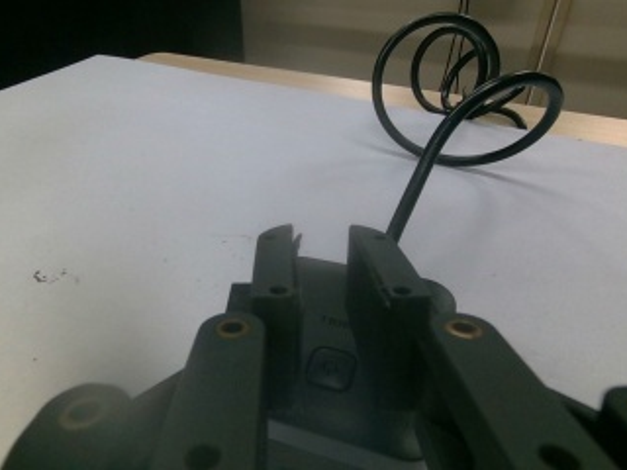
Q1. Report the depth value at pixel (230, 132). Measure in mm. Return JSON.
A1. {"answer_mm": 359}

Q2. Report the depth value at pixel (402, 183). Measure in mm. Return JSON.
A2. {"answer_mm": 286}

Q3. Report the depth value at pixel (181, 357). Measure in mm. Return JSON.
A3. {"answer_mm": 184}

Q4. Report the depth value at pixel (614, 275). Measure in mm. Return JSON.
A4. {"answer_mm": 214}

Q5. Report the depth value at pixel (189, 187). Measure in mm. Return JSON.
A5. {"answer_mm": 293}

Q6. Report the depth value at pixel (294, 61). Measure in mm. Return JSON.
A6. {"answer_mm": 1611}

